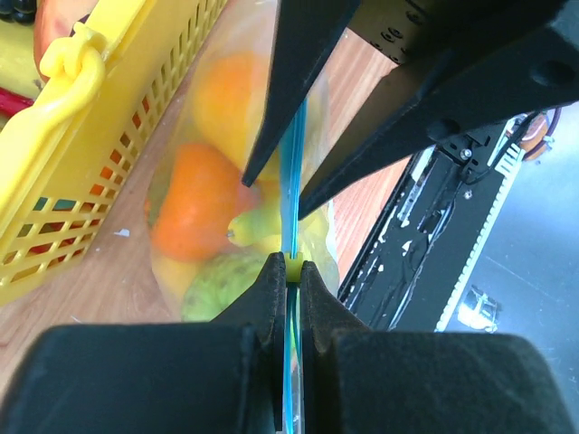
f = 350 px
farther one between the small yellow nub seen at [294, 264] and pixel [367, 239] ... Pixel [367, 239]
viewer distance to pixel [383, 130] ... 11 cm
pixel [122, 141] depth from viewpoint ... 27 cm
